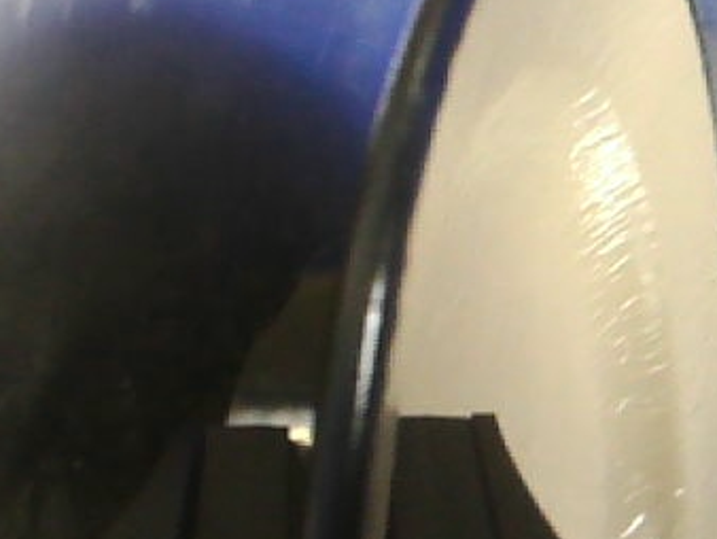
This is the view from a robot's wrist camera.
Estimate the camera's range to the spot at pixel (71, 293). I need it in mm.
Roughly 155 millimetres.
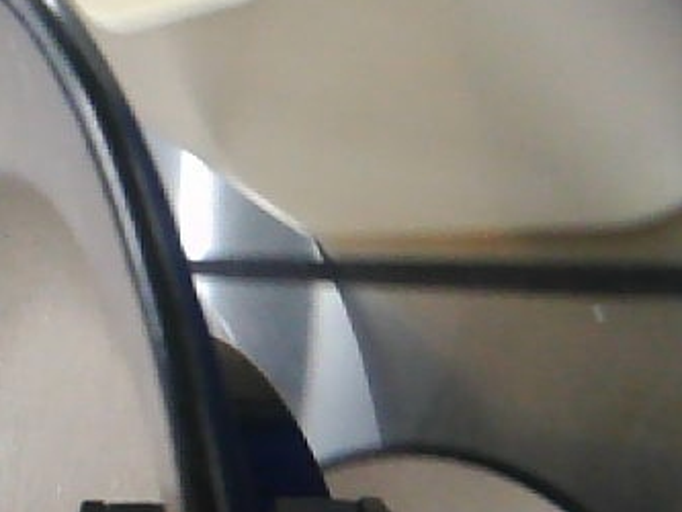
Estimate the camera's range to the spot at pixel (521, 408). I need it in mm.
Roughly 393 millimetres.
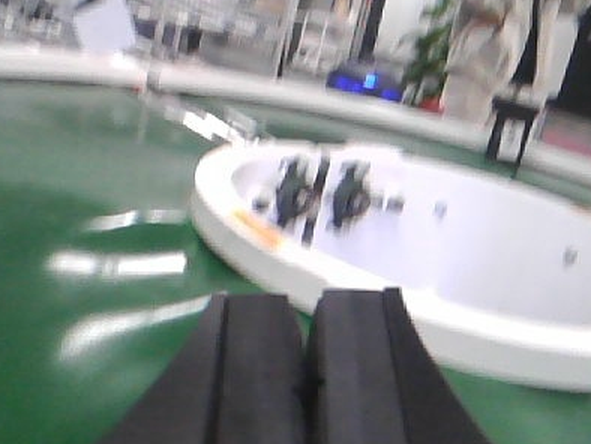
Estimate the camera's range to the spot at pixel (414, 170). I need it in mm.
Roughly 1083 millimetres.
